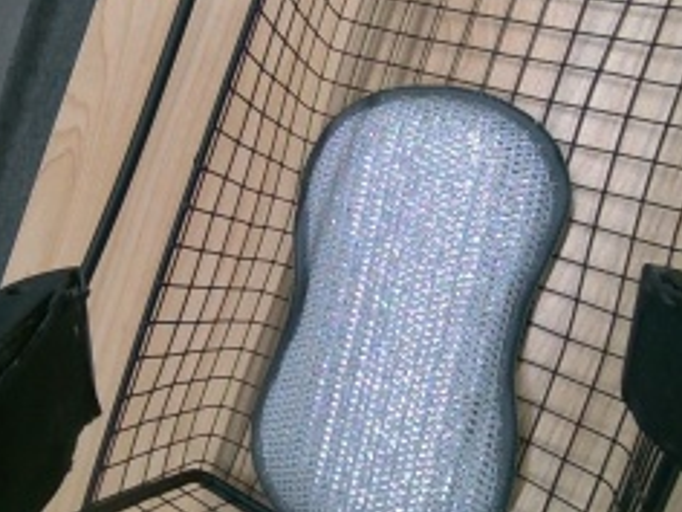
Query: how far between pixel (122, 325) and pixel (437, 351)
Use cm. Just the number.
Result: 16.2
Query: How much deeper does pixel (36, 30) sit in the image than pixel (512, 99)? Use cm. Just the number.
Result: 100.6
Query: How far is it from pixel (212, 244) over to pixel (36, 30)? Use cm. Just the number.
Result: 121.5
Query: How far away from the viewer does pixel (333, 82) sit? Use cm. Just the number.
Result: 26.9
Query: Pixel (212, 244) or pixel (437, 351): which one is farther away from the camera?
Result: pixel (212, 244)
Query: From where this photo was taken, how far away is pixel (122, 325)? Use cm. Just the number.
Result: 30.1
Query: How far does the camera sit from pixel (125, 276)? Use cm. Just the number.
Result: 30.4
